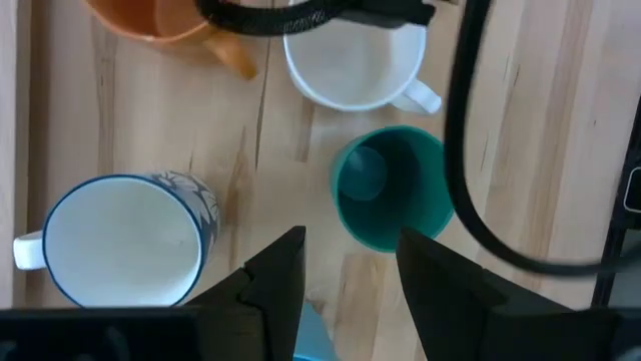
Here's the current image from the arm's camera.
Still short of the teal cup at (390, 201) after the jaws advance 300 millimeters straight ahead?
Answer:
No
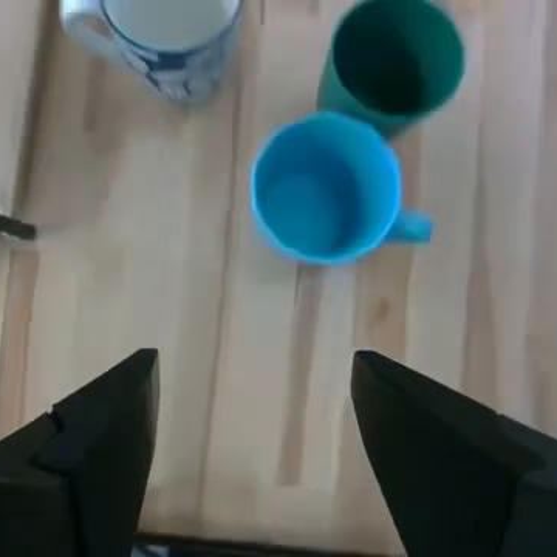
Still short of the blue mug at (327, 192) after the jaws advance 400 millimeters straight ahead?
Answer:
No
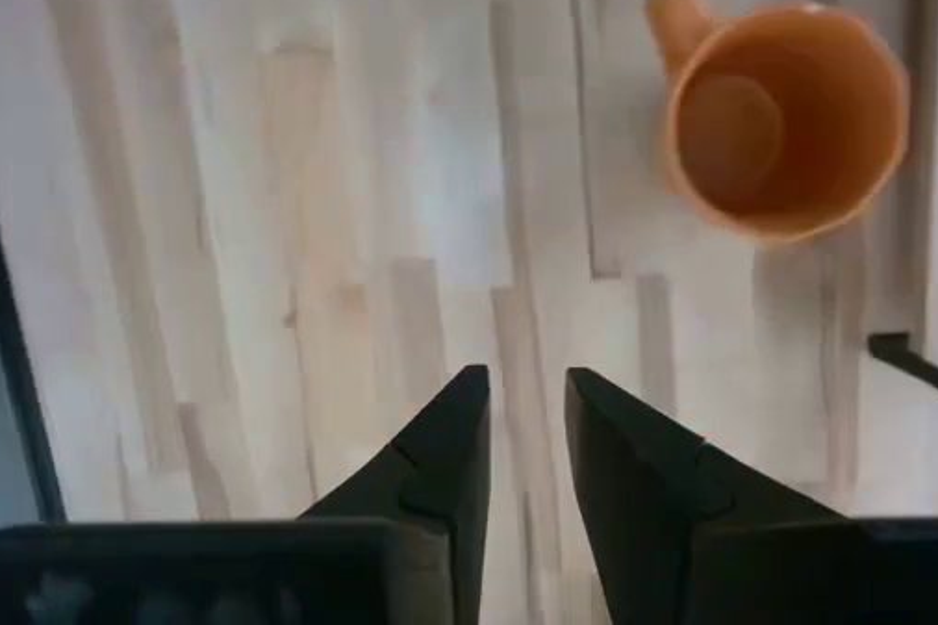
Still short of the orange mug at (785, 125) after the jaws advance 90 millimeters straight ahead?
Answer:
Yes
